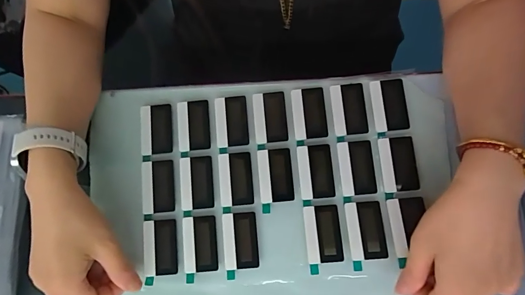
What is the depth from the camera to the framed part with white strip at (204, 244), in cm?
34.4
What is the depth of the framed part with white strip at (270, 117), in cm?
36.4
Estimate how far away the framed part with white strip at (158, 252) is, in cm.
34.7
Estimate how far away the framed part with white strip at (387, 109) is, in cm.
35.5
